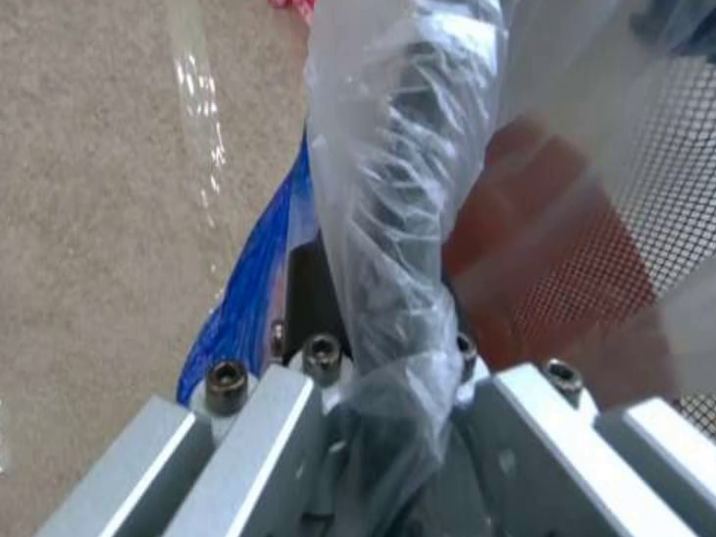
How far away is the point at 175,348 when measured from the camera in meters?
0.43

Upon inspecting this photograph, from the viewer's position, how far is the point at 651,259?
0.21m

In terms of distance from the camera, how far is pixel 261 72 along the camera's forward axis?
575mm

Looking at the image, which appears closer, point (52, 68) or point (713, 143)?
point (713, 143)

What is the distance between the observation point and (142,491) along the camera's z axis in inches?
2.66

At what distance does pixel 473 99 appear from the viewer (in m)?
0.10

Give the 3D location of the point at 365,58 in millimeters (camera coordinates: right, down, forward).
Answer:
(2, -32, 98)

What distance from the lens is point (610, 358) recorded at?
228 millimetres

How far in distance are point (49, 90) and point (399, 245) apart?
0.50 meters

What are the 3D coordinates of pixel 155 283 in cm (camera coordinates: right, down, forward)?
(-19.1, 1.1, 44.1)

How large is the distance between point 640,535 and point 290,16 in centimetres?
63.9

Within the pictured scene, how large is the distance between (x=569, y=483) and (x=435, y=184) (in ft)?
0.15

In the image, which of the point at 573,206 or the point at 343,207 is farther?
the point at 573,206

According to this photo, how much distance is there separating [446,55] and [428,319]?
0.126 ft

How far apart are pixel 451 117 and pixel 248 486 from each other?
0.06m

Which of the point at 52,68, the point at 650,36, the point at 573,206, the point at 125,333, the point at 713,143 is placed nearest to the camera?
the point at 650,36

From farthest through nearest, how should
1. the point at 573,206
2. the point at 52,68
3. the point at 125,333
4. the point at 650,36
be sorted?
the point at 52,68 > the point at 125,333 > the point at 573,206 > the point at 650,36

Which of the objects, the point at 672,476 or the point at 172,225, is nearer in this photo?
the point at 672,476

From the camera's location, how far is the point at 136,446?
0.07m

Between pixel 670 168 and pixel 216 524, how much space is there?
0.20 metres

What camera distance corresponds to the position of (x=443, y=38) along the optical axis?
9.4 cm

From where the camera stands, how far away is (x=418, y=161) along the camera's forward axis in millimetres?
94

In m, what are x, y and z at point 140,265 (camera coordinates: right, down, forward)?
(-0.206, -0.002, 0.440)
